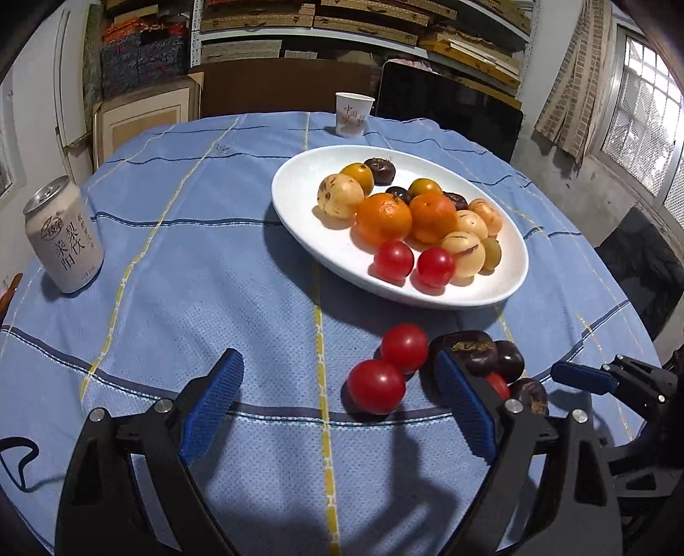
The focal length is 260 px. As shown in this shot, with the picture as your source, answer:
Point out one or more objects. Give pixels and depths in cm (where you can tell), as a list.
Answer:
- white plate (299, 179): 24.6 cm
- white drink can (64, 235)
- paper cup (354, 113): 39.9 cm

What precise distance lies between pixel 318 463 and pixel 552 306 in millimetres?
266

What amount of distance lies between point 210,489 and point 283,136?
0.483 meters

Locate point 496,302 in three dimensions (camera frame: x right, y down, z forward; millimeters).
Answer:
(109, 14, 157)

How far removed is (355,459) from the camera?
114 millimetres

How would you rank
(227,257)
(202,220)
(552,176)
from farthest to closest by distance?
(552,176)
(202,220)
(227,257)

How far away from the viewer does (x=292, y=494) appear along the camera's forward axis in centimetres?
9.7

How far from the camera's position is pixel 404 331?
14.6cm

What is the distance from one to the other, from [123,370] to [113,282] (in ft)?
0.275

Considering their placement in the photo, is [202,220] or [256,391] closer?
[256,391]

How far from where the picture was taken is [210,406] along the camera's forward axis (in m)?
0.079

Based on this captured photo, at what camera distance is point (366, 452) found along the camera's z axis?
4.64 inches

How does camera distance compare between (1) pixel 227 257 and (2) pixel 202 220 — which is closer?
(1) pixel 227 257

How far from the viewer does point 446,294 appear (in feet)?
0.627

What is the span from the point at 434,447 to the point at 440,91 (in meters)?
1.478

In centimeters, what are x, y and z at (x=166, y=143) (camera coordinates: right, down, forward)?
(-31.7, -25.7, 36.0)

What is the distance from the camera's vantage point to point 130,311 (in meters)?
0.147

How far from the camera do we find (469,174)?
0.419m
